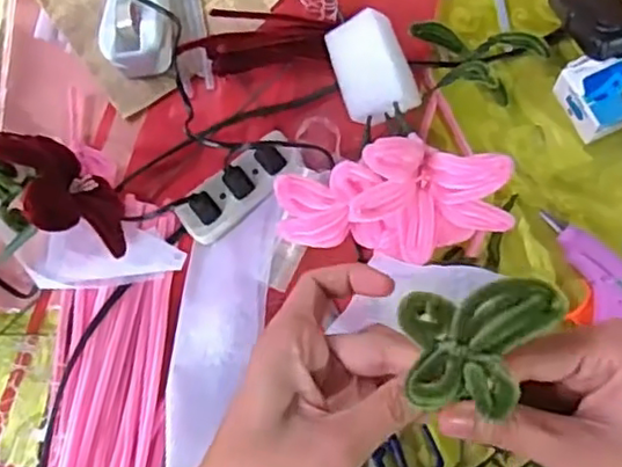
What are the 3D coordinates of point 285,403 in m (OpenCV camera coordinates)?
(-0.010, 0.068, 0.301)

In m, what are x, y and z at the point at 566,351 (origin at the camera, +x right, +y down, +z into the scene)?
(0.106, 0.048, 0.297)

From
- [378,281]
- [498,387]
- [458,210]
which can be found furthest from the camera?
[458,210]

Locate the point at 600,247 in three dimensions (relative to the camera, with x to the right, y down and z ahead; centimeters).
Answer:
(23.6, 1.0, 57.4)

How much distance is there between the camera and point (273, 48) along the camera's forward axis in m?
0.61

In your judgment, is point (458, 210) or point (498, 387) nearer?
point (498, 387)

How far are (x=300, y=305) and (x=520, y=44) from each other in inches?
16.12

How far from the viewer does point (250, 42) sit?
1.981 ft

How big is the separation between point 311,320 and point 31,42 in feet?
1.55

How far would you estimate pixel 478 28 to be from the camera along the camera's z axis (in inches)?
25.56

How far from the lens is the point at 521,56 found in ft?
2.07

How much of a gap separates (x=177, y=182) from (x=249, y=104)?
94 mm

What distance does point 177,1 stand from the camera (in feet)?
2.14

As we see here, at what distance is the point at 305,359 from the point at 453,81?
38.4cm

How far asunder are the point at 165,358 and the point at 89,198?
0.14 m

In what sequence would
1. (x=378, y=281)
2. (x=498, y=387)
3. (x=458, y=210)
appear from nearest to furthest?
1. (x=498, y=387)
2. (x=378, y=281)
3. (x=458, y=210)

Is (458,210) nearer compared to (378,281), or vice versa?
(378,281)

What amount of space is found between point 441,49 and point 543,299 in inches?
15.87

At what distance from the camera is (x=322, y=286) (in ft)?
1.08

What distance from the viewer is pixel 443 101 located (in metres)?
0.63

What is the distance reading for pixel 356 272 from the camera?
33.4 centimetres

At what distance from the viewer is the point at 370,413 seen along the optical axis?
290 millimetres
